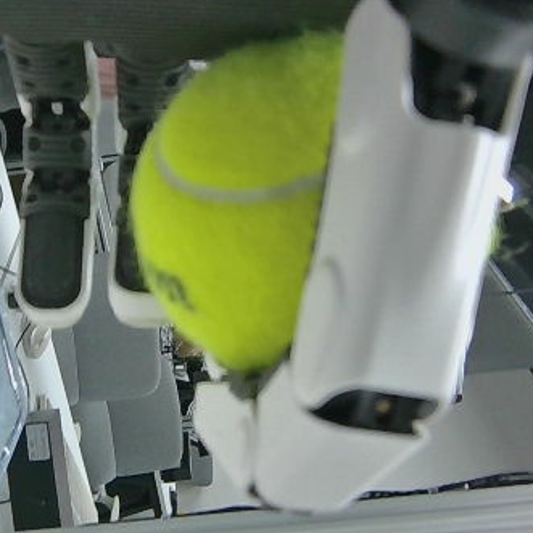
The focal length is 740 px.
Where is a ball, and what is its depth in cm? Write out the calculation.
Pixel: (243, 206)
Opposite edges: (202, 348), (250, 46)
Apparent size = sqrt((250 - 202)^2 + (348 - 46)^2) = 306 px
Physical size ≈ 4.4 cm
Distance = focal length * physical size / apparent size = 740 * 4.4 / 306 = 10.6 cm
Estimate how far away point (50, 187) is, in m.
0.179
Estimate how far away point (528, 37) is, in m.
0.069
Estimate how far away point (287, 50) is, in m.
0.100
